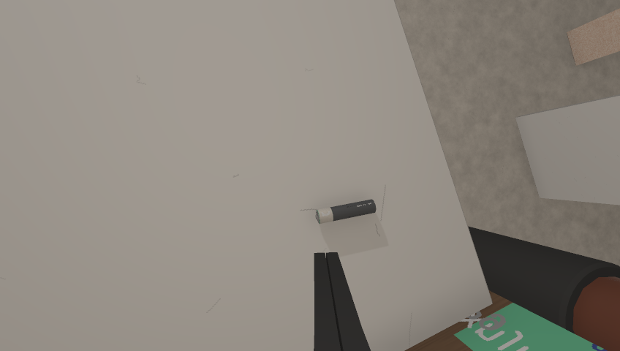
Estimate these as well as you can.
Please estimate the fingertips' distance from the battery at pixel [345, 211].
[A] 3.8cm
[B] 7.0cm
B
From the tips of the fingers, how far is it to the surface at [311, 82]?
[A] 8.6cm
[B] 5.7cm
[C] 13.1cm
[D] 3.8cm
C
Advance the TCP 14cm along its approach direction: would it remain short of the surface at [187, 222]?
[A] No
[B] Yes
A
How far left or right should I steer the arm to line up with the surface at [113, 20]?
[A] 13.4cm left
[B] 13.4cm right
A
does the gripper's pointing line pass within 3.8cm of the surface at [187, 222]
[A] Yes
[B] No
B
